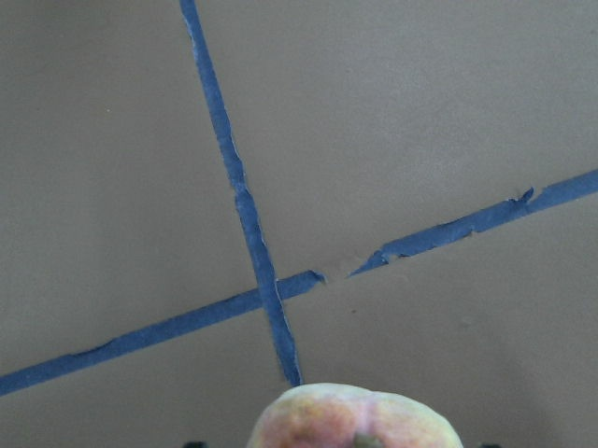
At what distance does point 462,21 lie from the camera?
0.243 m

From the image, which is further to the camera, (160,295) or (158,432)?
(160,295)

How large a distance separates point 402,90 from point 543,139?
2.96 inches

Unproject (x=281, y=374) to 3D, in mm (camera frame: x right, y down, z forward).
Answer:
(-9, 71, 200)

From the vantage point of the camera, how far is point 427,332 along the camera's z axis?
0.193m

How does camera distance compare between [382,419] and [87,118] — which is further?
[87,118]

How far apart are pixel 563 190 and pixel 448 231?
5.6 centimetres

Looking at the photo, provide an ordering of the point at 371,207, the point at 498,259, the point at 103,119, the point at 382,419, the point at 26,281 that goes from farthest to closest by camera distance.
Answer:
the point at 103,119 > the point at 26,281 > the point at 371,207 > the point at 498,259 > the point at 382,419

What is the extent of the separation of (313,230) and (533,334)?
109mm

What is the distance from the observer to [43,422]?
21.6 centimetres

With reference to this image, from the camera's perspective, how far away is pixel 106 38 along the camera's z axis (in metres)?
0.298

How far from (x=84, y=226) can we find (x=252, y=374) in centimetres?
13.3

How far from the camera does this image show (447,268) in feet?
0.658

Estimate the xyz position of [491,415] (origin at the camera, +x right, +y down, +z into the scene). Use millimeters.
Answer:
(79, 80, 178)

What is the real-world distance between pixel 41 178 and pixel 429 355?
24.8 centimetres

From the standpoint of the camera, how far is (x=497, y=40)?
9.23 inches

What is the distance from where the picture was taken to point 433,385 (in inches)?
7.31

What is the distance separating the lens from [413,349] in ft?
0.630

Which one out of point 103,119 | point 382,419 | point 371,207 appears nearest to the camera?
point 382,419

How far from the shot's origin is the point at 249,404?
199mm

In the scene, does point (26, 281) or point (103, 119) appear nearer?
point (26, 281)

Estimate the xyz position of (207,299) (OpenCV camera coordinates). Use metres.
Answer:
(-0.047, 0.039, 0.220)

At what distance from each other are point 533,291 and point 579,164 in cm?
6.6
